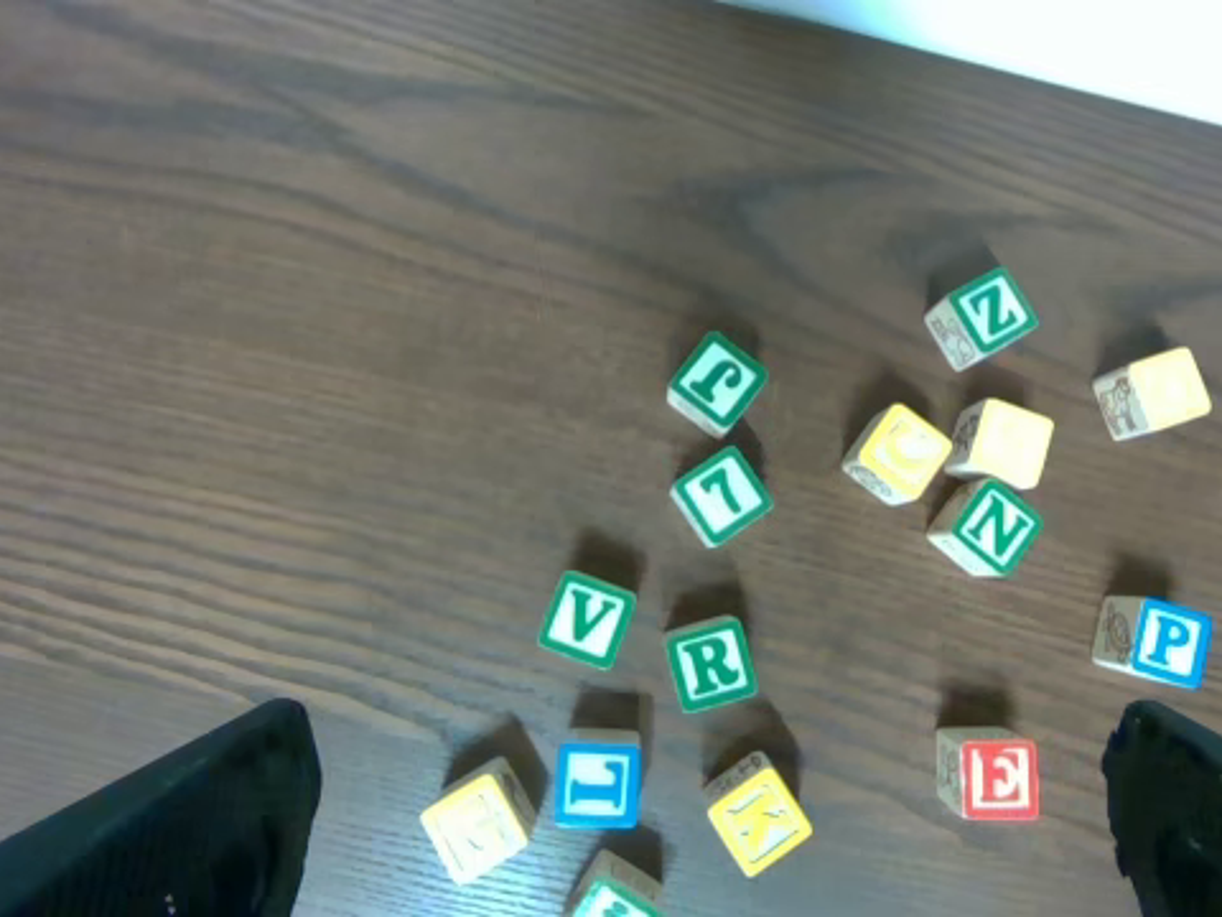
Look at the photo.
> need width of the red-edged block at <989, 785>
roughly 38mm
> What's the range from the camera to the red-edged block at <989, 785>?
roughly 320mm
